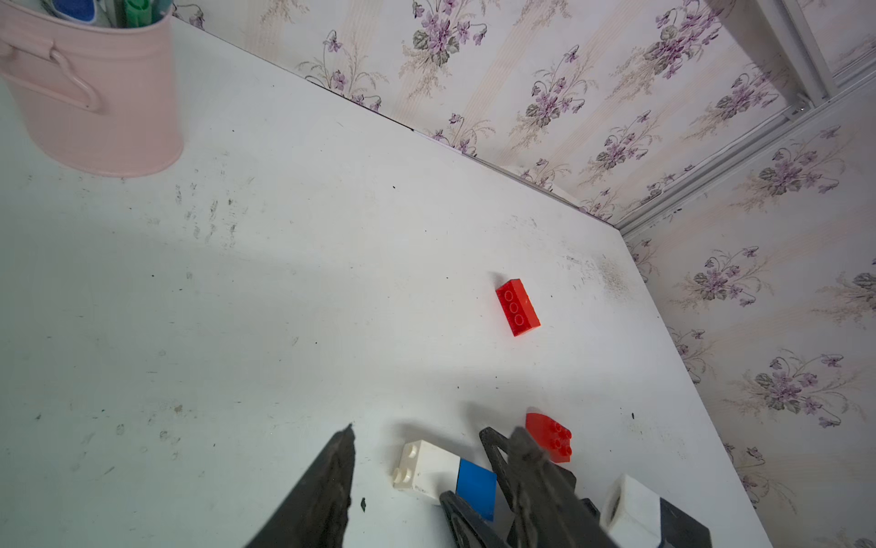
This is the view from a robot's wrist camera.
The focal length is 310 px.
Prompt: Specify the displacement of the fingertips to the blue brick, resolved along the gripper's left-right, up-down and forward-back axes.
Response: right 0.035 meters, then down 0.172 meters, then forward 0.091 meters

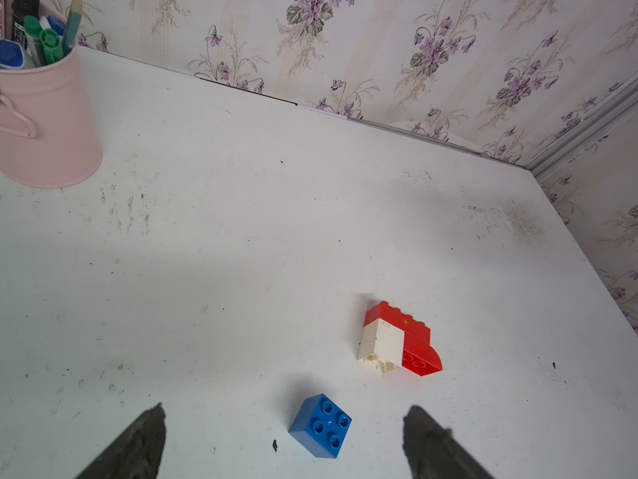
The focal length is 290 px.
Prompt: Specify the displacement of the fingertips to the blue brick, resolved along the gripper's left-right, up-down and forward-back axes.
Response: right 0.028 meters, then down 0.130 meters, then forward 0.089 meters

